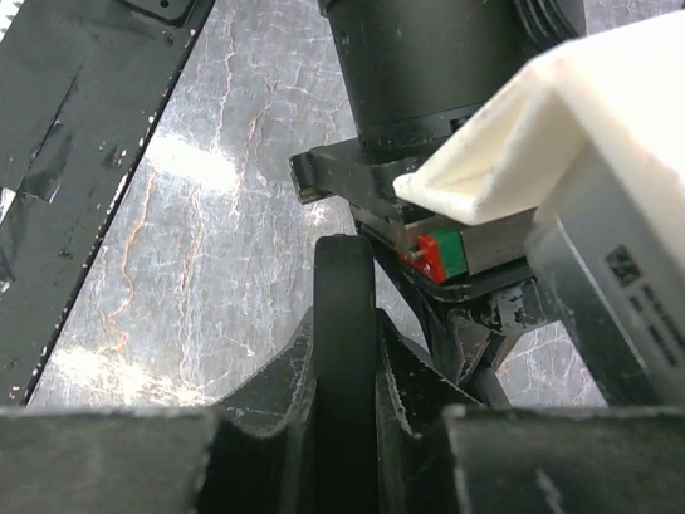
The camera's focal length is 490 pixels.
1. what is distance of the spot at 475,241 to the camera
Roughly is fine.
The spot at 475,241 is at a depth of 8 centimeters.
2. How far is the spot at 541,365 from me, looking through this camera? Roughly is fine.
The depth of the spot at 541,365 is 38 centimeters.
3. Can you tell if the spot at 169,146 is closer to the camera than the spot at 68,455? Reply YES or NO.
NO
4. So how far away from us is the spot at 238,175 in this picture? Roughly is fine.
The depth of the spot at 238,175 is 37 centimeters.
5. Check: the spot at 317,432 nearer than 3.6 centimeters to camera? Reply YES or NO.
NO
